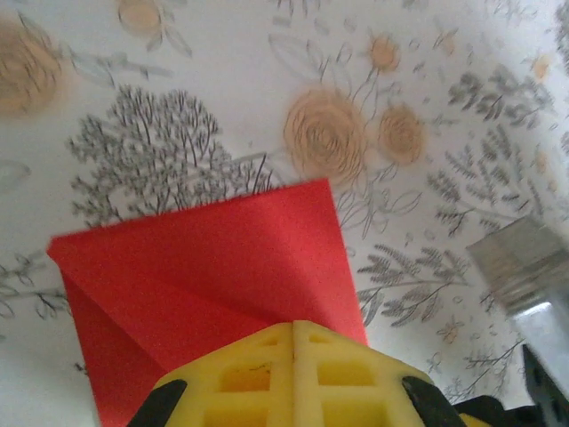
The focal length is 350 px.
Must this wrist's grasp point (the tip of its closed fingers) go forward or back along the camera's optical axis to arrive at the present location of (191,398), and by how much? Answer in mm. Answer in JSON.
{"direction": "back", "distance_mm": 35}

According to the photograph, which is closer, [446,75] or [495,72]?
[446,75]

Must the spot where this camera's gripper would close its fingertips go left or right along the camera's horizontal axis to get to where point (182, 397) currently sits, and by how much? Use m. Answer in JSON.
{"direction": "left", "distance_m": 0.020}

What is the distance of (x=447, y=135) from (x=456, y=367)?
11.5cm

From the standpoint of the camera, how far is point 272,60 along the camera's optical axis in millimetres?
132

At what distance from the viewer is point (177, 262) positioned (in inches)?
4.28

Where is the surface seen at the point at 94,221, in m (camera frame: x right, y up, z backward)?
(-0.056, -0.002, -0.100)

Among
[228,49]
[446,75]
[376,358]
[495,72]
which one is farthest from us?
[495,72]

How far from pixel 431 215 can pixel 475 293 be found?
0.050 meters

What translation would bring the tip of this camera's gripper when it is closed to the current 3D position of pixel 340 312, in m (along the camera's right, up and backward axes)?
(0.019, -0.005, -0.043)

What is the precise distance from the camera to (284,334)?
0.082m

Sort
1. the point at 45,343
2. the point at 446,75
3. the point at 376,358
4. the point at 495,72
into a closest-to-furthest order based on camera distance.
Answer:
1. the point at 376,358
2. the point at 45,343
3. the point at 446,75
4. the point at 495,72

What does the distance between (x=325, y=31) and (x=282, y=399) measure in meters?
0.139

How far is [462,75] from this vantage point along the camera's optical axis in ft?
0.609

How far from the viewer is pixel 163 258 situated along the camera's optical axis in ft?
0.350

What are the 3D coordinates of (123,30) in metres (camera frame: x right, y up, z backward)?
(-0.052, 0.057, -0.107)

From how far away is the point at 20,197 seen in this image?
0.092 metres

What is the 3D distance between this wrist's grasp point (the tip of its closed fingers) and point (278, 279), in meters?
0.033

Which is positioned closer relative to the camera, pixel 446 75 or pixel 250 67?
pixel 250 67

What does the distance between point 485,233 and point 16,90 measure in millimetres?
207

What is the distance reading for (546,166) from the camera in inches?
8.63

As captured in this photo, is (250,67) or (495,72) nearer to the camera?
(250,67)

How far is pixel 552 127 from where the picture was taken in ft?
0.743

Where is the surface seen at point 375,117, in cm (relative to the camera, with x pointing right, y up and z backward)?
(3.9, 4.3, -15.4)

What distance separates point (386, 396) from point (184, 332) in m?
0.070

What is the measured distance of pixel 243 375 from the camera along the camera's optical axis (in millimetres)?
73

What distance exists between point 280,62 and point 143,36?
0.049m
